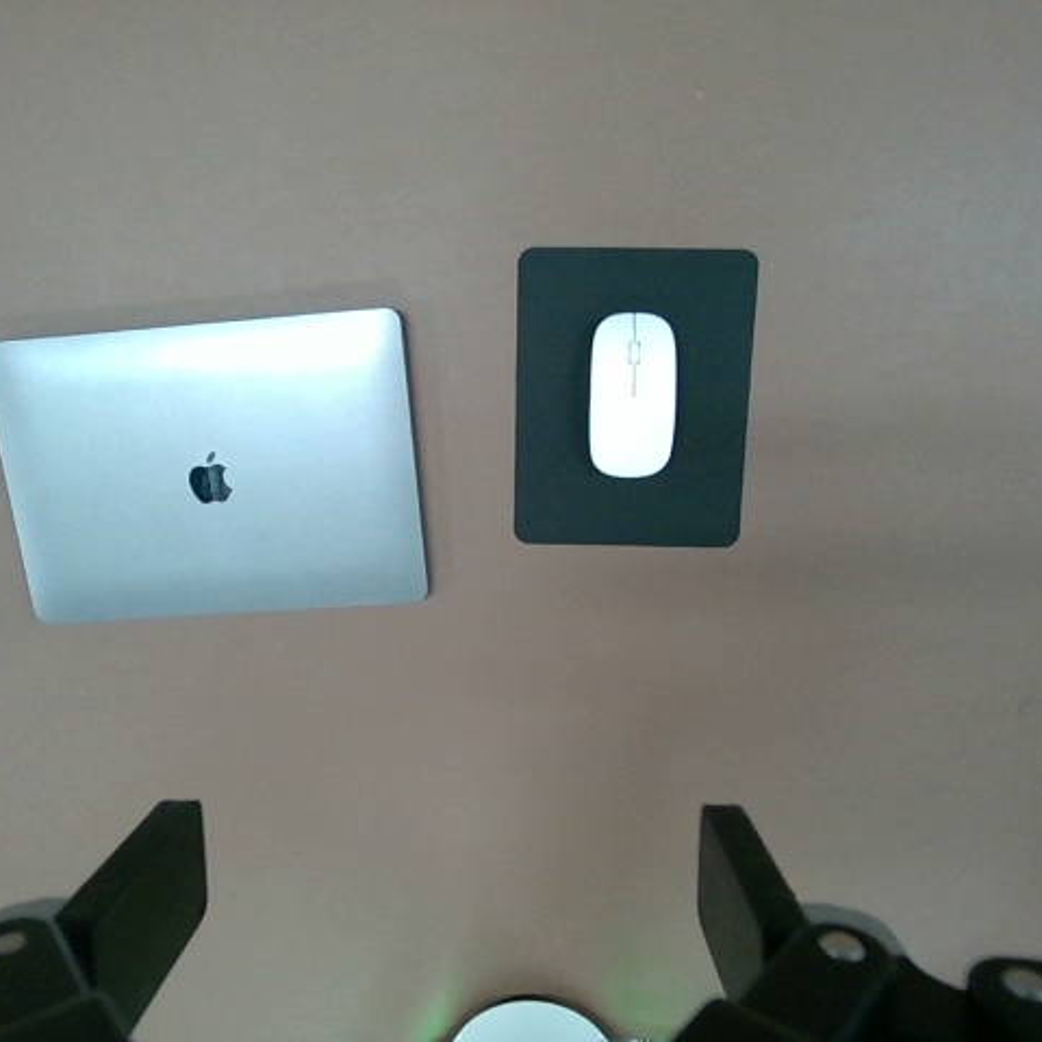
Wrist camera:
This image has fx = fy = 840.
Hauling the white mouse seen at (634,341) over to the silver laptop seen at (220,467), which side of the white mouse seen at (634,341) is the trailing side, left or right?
Right.
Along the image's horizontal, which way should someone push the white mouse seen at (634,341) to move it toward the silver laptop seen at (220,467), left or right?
Left.
